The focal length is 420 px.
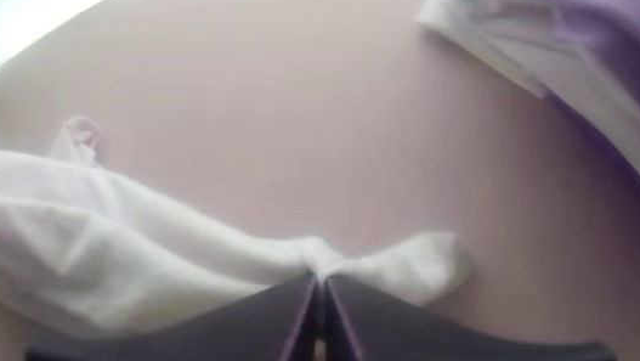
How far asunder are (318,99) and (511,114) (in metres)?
0.14

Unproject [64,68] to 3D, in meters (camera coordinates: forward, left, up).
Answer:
(0.515, 0.375, 0.162)

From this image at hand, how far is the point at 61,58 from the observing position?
1.763 feet

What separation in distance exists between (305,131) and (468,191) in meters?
0.12

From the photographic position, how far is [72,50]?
20.78 inches

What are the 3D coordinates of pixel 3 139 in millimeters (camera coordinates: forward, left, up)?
(555, 538, 68)

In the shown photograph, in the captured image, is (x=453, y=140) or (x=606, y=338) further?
(x=453, y=140)

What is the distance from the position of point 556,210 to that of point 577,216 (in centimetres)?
1.3

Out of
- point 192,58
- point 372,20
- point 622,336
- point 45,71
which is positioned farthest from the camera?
point 45,71

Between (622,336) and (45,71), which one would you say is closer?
(622,336)

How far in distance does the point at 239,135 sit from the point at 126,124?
0.15 meters

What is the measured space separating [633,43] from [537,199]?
12.8cm

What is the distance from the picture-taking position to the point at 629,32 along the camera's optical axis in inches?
4.08

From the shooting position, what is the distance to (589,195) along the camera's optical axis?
0.674 feet

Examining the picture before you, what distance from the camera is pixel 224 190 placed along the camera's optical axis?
311 millimetres

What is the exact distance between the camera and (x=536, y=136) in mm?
230

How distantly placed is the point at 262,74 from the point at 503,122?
0.19 metres

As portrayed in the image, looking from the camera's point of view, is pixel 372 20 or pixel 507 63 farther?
pixel 372 20

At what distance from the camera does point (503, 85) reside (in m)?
0.25

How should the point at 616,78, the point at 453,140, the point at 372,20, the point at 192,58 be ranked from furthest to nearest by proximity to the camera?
1. the point at 192,58
2. the point at 372,20
3. the point at 453,140
4. the point at 616,78

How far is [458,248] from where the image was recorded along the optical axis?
0.22 m

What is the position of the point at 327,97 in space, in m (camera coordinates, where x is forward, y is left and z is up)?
(0.301, -0.005, 0.060)

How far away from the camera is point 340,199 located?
0.27 m
